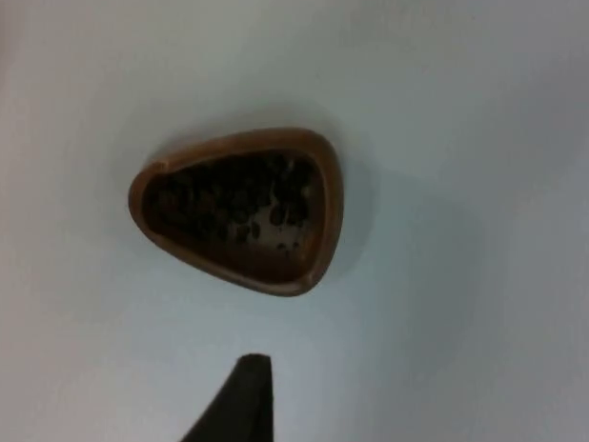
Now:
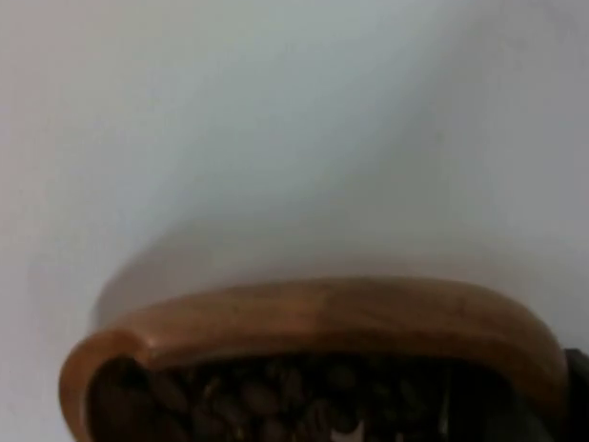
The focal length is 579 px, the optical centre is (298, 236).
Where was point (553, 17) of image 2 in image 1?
[364, 14]
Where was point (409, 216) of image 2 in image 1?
[315, 107]
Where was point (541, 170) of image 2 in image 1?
[370, 81]
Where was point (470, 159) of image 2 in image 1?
[338, 78]
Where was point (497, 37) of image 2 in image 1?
[342, 25]
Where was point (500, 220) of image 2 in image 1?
[356, 105]
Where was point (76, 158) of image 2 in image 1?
[168, 91]
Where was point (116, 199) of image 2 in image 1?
[186, 109]
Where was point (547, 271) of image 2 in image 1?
[381, 128]
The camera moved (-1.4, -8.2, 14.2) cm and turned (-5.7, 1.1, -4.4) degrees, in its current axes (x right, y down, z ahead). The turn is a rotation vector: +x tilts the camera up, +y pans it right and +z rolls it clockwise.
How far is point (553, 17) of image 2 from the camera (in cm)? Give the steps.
Same point in image 1: (364, 14)
Lens distortion: small
Without the rotation = (364, 14) rotated by (5.7, -1.1, 4.4) degrees = (375, -49)
Shift in x = 375 − 553 = -178 px
Pixels from centre = 375 − 298 = 77 px
Depth = (focal length × move right − pixels from centre × move ahead) ÷ shift = (579 × (-1.4) − 77 × 14.2) ÷ (-178) = (-810.6 − 1093.4) ÷ (-178) = -1904 ÷ (-178) = 10.7 cm
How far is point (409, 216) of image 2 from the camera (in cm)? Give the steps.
Same point in image 1: (315, 107)
Lens distortion: small
Without the rotation = (315, 107) rotated by (5.7, -1.1, 4.4) degrees = (317, 46)
Shift in y = 46 − 216 = -170 px
Pixels from centre = 46 − 236 = -190 px
Depth = (focal length × move down − pixels from centre × move ahead) ÷ shift = (579 × (-8.2) − (-190) × 14.2) ÷ (-170) = (-4747.8 − (-2698)) ÷ (-170) = -2049.8 ÷ (-170) = 12.1 cm
